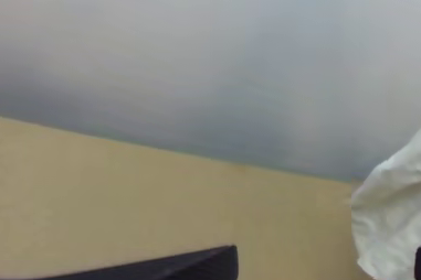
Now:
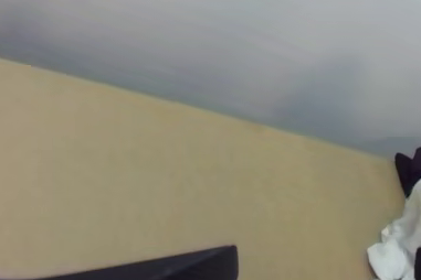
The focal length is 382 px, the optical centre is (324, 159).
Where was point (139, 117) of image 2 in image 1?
[138, 165]
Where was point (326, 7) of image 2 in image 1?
[303, 49]
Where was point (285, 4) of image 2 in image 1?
[265, 50]
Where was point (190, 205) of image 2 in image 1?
[189, 243]
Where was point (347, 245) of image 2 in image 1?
[338, 270]
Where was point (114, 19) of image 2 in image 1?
[108, 74]
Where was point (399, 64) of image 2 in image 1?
[379, 95]
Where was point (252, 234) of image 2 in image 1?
[247, 265]
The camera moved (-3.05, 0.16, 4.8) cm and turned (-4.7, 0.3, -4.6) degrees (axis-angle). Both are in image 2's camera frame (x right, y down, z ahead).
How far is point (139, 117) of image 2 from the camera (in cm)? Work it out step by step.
In image 1: (138, 165)
Lens distortion: too large to triangulate
Depth by eye ≈ 52.9 cm
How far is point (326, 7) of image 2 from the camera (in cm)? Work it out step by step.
In image 1: (303, 49)
Lens distortion: too large to triangulate
Depth by eye ≈ 70.1 cm
